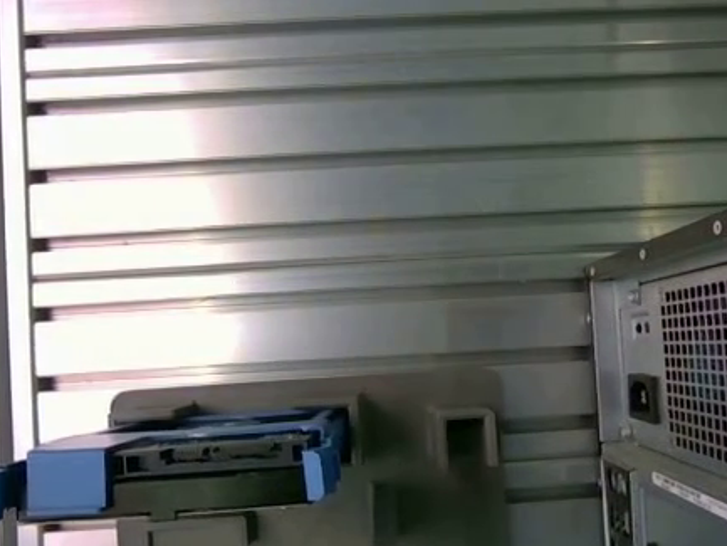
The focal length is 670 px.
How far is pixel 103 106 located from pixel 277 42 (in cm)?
10.8

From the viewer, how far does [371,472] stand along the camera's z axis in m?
0.364

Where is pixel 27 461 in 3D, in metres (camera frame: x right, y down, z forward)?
(-0.111, 0.062, 0.220)

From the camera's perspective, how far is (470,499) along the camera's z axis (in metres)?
0.363

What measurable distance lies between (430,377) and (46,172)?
252mm

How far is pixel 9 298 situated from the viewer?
0.388m

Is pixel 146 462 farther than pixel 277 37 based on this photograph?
No

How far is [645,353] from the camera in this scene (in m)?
0.330

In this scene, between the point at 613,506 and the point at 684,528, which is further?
the point at 613,506

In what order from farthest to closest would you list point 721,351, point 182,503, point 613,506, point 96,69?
1. point 96,69
2. point 613,506
3. point 721,351
4. point 182,503

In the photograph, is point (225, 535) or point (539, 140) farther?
point (539, 140)

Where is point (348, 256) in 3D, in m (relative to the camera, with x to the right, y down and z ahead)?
(-0.008, -0.009, 0.386)

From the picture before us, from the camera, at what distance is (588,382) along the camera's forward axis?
1.227ft

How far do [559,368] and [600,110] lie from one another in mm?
155

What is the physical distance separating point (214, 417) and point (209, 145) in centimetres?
15.6

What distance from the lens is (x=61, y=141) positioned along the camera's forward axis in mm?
398

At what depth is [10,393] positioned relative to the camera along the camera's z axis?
38.5cm

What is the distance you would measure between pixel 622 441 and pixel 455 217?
15.7 cm

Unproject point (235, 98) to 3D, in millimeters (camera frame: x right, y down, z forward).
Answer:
(-74, -101, 398)

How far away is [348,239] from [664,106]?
0.204 meters

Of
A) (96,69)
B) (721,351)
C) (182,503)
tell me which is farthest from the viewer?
(96,69)

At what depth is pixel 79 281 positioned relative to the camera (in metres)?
0.389

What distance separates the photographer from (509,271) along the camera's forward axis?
0.383 metres
